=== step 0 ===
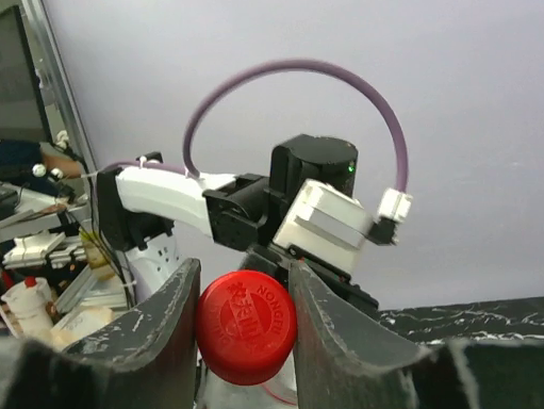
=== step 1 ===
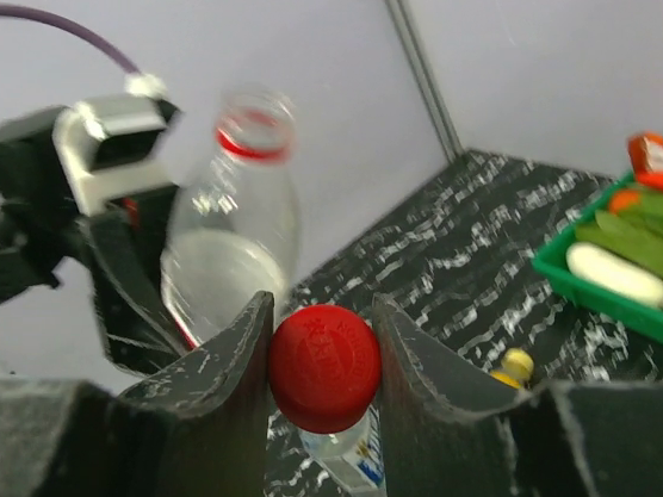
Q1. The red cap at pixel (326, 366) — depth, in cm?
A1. 11.8cm

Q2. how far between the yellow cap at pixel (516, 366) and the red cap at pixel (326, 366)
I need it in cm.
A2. 48.1cm

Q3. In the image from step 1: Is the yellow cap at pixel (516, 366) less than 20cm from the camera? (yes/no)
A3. no

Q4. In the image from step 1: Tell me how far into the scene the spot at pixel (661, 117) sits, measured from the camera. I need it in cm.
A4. 61.0cm

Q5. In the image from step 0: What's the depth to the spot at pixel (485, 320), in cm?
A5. 82.0cm

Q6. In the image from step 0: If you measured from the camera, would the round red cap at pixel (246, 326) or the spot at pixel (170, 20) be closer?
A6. the round red cap at pixel (246, 326)

